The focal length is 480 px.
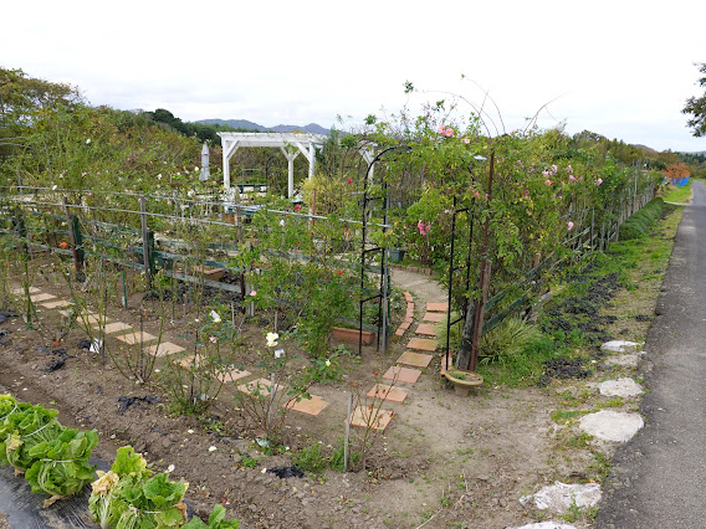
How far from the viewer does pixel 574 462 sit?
2887mm

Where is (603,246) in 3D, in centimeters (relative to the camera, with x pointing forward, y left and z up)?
(1072, -561, 40)

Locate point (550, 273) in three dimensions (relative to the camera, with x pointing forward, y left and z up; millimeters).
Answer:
(4924, -2023, -95)

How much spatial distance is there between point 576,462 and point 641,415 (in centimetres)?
91

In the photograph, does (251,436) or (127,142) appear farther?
(127,142)

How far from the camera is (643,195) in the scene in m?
18.7

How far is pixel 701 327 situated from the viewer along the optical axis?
17.7ft

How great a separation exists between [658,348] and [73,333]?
18.7 ft

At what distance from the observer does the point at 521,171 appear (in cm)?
401

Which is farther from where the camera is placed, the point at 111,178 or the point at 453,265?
the point at 111,178

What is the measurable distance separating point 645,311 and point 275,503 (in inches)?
216

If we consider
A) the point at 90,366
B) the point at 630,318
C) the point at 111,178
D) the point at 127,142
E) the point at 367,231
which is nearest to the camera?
the point at 90,366

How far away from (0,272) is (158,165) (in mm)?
3532

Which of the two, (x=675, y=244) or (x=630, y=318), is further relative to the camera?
(x=675, y=244)

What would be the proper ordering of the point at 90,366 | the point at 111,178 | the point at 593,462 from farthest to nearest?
the point at 111,178 > the point at 90,366 > the point at 593,462

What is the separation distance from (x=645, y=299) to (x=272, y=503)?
20.0ft

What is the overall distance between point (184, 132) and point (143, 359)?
22.8 metres

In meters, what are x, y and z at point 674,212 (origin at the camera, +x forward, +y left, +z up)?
(20.18, -13.57, 2.18)

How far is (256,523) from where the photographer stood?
2357 millimetres

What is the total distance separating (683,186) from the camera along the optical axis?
43.4 meters

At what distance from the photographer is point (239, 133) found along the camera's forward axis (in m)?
12.5

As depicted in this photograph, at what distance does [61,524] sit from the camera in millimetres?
2185

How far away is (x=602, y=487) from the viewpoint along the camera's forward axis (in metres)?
2.62
